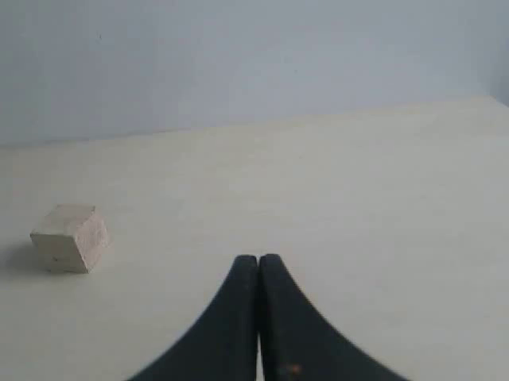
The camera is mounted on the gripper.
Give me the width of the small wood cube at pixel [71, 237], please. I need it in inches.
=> From the image, the width of the small wood cube at pixel [71, 237] is estimated at 2.9 inches.
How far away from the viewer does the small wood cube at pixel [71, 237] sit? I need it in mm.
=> The small wood cube at pixel [71, 237] appears at a camera distance of 385 millimeters.
